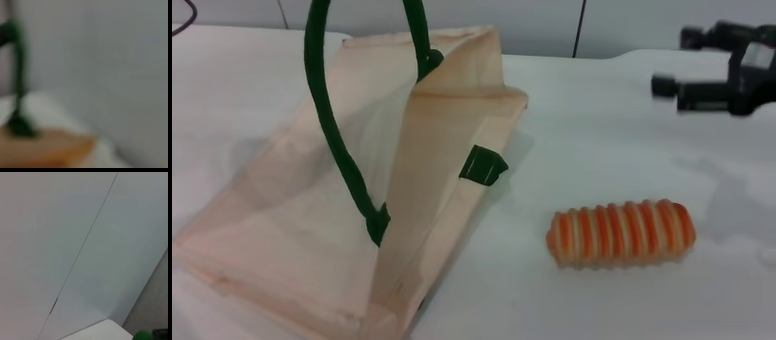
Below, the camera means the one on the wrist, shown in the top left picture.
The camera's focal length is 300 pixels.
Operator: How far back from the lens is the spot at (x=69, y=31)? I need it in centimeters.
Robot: About 56.6 cm
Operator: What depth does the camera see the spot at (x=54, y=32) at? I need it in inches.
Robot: About 24.0 in
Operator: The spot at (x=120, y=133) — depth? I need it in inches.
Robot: About 20.2 in
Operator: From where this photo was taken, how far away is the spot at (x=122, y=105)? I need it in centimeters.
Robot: About 49.5 cm
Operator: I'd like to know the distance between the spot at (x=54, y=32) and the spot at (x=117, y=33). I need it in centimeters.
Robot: About 18.2 cm
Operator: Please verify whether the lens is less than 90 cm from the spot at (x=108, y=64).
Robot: Yes
